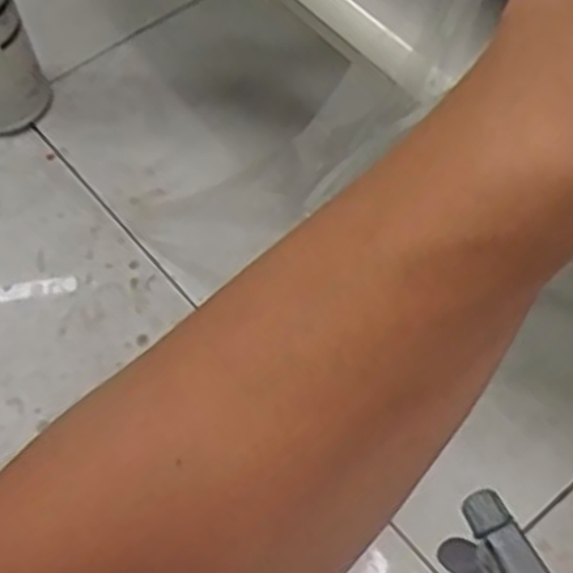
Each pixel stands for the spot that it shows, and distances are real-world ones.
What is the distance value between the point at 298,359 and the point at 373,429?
0.022 m

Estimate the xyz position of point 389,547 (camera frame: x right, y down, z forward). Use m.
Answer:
(0.073, 0.185, 0.637)

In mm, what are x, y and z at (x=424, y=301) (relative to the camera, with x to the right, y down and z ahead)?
(27, 3, 174)

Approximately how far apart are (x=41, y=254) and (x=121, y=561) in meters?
0.638

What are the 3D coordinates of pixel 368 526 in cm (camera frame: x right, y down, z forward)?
(2.0, 5.9, 22.1)

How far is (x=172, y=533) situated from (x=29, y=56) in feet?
2.397

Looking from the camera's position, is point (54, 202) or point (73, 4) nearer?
point (54, 202)

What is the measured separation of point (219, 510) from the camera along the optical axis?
19.9cm

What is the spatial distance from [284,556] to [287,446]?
0.034 metres

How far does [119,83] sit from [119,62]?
0.236 ft

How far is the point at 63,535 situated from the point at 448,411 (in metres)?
0.094

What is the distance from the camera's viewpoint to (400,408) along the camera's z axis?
190 millimetres

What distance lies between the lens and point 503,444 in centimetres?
71.6

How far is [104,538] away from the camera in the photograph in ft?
0.685

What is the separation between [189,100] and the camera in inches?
34.36

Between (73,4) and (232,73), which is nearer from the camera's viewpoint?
(232,73)

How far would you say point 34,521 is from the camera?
217 millimetres

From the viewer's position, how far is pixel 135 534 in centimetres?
20.6

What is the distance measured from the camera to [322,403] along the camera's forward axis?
0.186 m

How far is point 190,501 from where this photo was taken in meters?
0.200
